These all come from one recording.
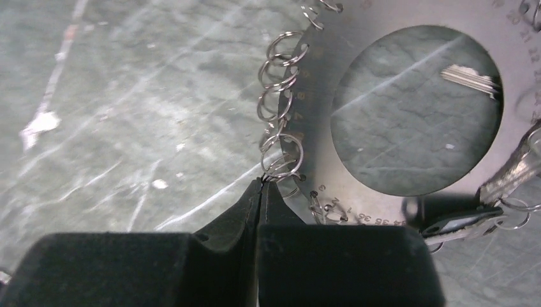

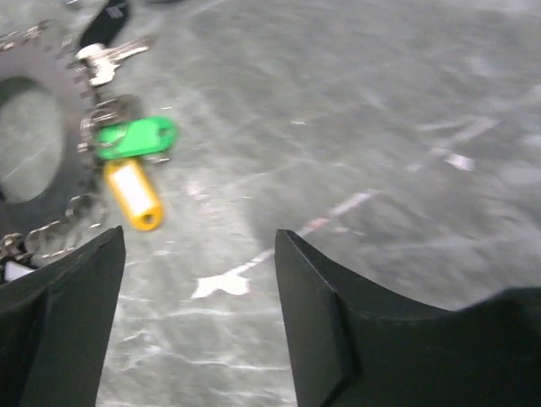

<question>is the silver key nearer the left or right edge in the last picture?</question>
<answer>left</answer>
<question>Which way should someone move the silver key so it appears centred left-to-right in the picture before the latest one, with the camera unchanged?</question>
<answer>left</answer>
